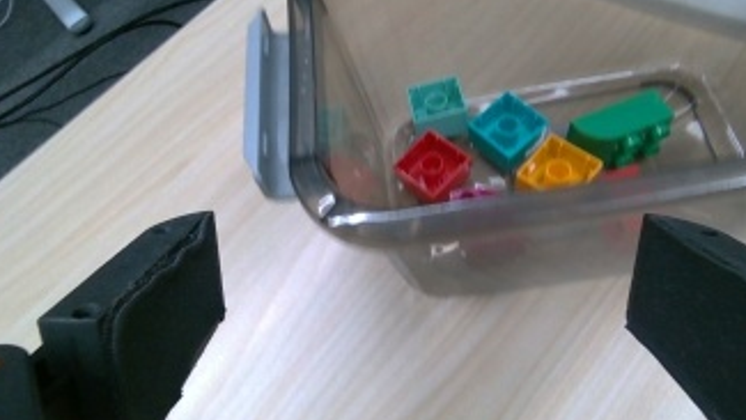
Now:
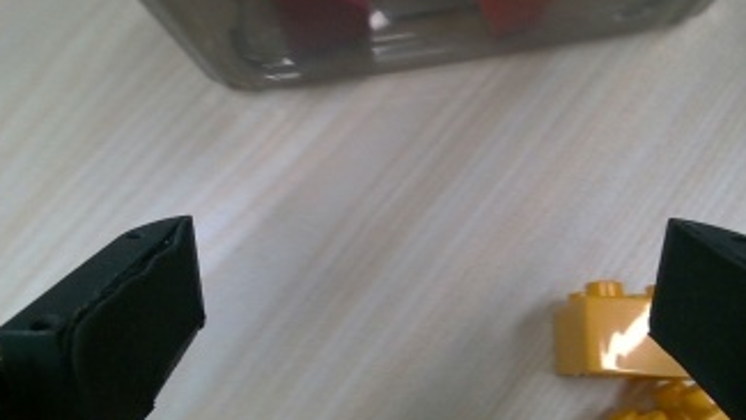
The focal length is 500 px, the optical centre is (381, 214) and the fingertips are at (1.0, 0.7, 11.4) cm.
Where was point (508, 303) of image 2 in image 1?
out of view
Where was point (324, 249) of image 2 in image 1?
[503, 415]
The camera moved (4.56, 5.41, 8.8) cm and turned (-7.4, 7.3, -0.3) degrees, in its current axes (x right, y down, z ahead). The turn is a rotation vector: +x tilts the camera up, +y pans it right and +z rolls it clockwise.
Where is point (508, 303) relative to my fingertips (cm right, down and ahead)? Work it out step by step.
Match in image 1: out of view, so can't triangulate
Depth ≈ 15.8 cm
Right of the camera = (x - centre x) · depth / focal length = (508 - 381) · 15.8 / 500 = 4.0 cm
Down from the camera = (y - centre y) · depth / focal length = (303 - 214) · 15.8 / 500 = 2.8 cm
Offset = (right, down, depth) - fingertips = (4.0, 2.8, 15.8) - (1.0, 0.7, 11.4) = (3.0, 2.1, 4.4) cm
Would closing now pinch that exact spot? no
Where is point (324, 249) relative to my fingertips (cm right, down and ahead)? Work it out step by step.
Match in image 1: (503, 415)
Lens distortion: small
Corrected for the turn = (503, 415) rotated by (7.4, -7.3, 0.3) degrees = (433, 340)
Parallax in x = 433 - 324 = 109 px
Pixels from centre = 433 - 381 = 52 px
Depth = (focal length · move right - pixels from centre · move ahead) / parallax = (500 · 4.56 - 52 · 8.8) / 109 = (2280 - 457.6) / 109 = 1822.4 / 109 = 16.7 cm
Right of the camera = (x - centre x) · depth / focal length = (324 - 381) · 16.7 / 500 = -1.9 cm
Down from the camera = (y - centre y) · depth / focal length = (249 - 214) · 16.7 / 500 = 1.2 cm
Offset = (right, down, depth) - fingertips = (-1.9, 1.2, 16.7) - (1.0, 0.7, 11.4) = (-2.9, 0.5, 5.3) cm
Would closing now pinch that exact spot? no
